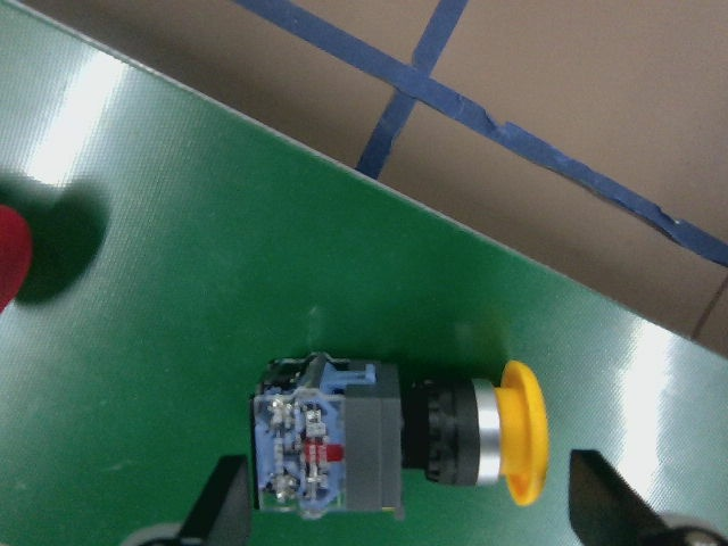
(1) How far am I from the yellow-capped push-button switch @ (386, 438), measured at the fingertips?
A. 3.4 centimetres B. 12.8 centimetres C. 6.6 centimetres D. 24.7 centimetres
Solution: A
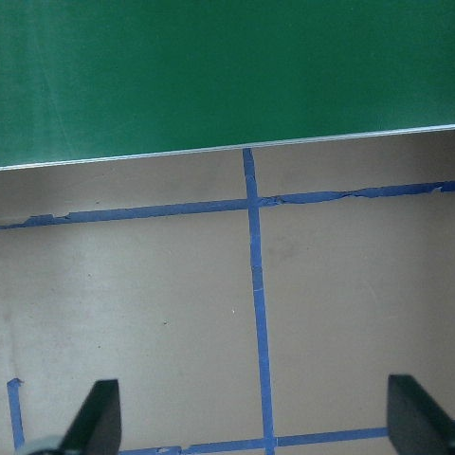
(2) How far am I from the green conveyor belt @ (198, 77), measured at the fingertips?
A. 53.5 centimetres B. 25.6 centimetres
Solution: B
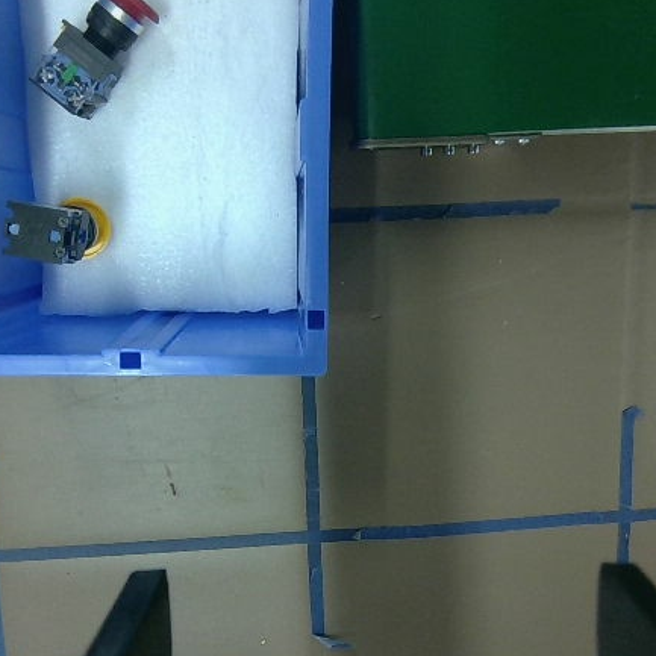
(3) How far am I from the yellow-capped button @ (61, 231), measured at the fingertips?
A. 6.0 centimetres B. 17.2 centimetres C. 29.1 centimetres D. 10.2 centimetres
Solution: C
